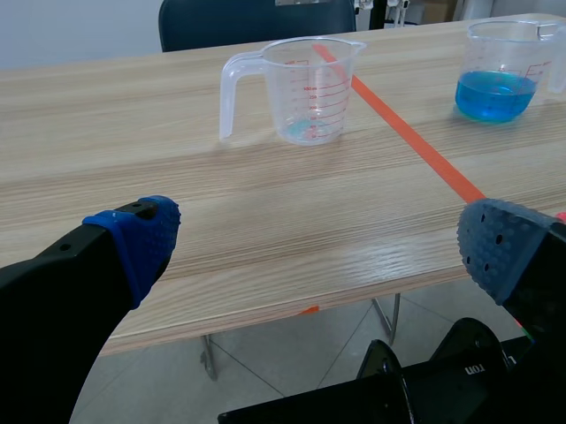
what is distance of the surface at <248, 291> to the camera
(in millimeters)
228

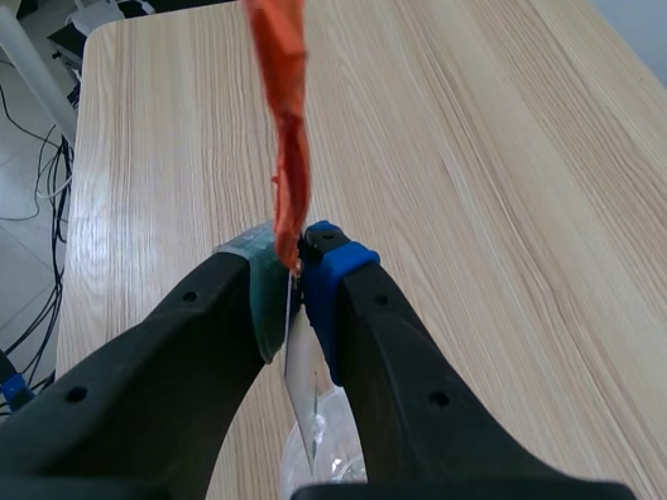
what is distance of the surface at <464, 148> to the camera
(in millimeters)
464

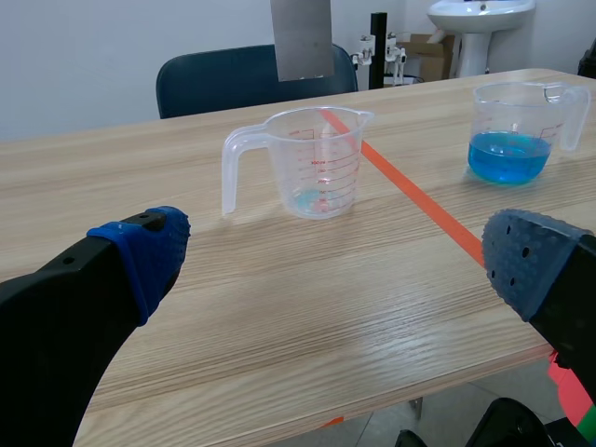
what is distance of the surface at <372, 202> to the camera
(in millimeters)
376

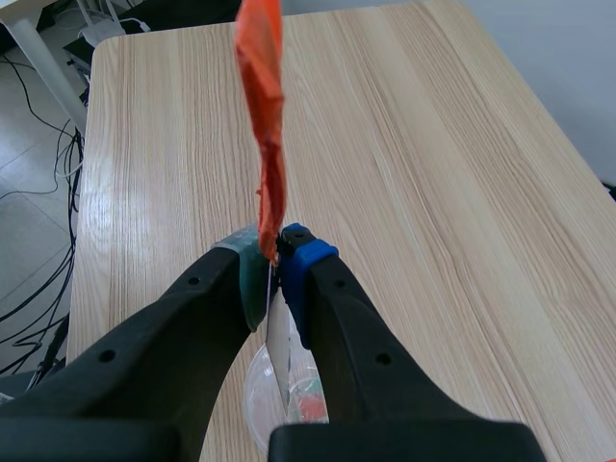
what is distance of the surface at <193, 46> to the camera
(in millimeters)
563

